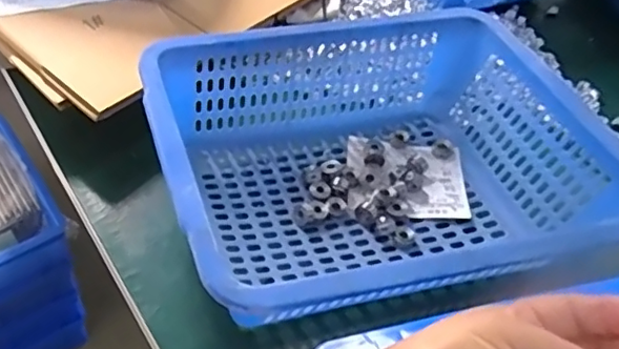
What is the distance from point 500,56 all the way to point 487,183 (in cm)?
12.1

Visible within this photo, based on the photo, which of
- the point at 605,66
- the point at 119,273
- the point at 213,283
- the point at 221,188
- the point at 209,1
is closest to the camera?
the point at 213,283

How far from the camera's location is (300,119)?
2.048 feet

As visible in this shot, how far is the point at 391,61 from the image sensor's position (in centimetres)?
63.3

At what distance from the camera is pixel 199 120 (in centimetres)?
57.9

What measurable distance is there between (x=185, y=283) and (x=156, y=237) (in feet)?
0.190

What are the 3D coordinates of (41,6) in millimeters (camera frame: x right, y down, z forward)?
(-291, -183, 614)

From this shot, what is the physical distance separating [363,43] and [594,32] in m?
0.396

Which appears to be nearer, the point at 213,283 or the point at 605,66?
the point at 213,283

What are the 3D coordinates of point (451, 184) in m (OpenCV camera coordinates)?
(0.130, 0.009, 0.628)

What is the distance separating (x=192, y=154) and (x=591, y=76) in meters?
0.484

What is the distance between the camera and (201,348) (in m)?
0.483

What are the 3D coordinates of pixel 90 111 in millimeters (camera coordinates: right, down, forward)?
(-205, -59, 541)

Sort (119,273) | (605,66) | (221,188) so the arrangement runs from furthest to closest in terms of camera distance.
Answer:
(605,66) → (221,188) → (119,273)

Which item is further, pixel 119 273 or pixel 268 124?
pixel 268 124

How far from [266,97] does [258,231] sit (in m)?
0.133

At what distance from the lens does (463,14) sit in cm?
63.3

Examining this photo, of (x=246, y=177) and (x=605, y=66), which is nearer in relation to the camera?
(x=246, y=177)

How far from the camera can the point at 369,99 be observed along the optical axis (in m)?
0.651

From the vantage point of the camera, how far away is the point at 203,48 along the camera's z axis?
1.759 feet

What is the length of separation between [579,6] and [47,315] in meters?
0.972

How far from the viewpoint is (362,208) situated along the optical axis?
0.588 metres

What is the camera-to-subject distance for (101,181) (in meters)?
0.570
